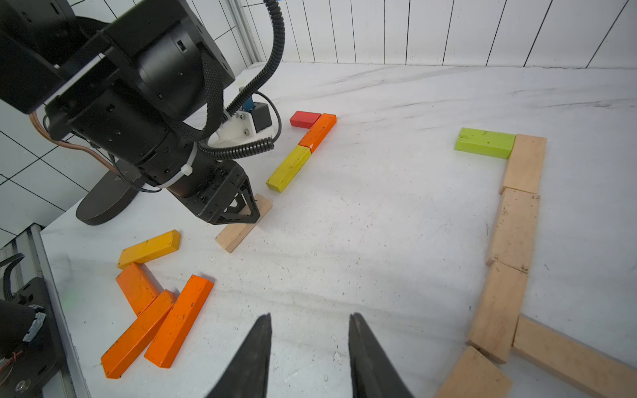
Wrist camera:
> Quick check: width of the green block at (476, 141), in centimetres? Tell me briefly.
Just about 3.2 cm.
